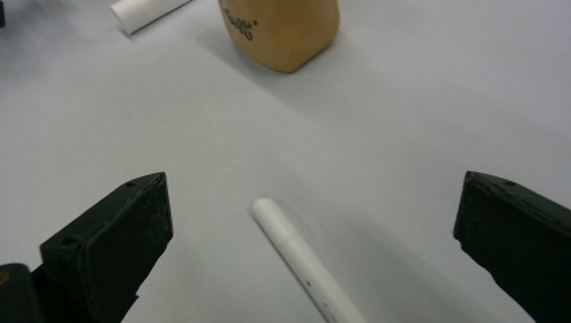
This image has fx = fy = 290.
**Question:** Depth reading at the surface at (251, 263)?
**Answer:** 0.142 m

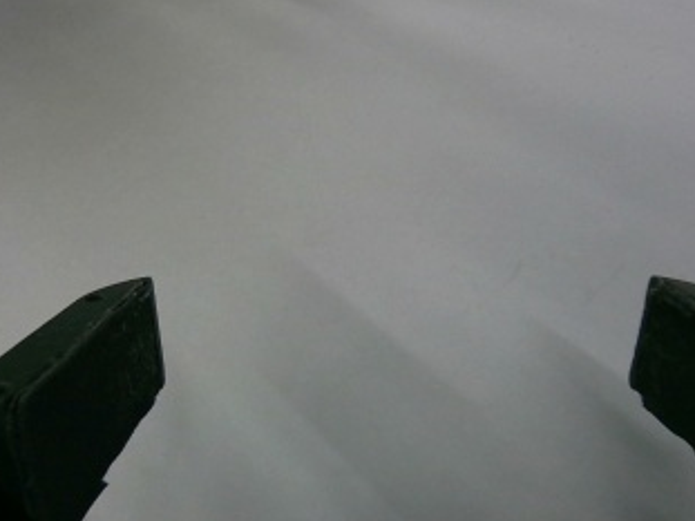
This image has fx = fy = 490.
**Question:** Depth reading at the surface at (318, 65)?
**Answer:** 0.178 m

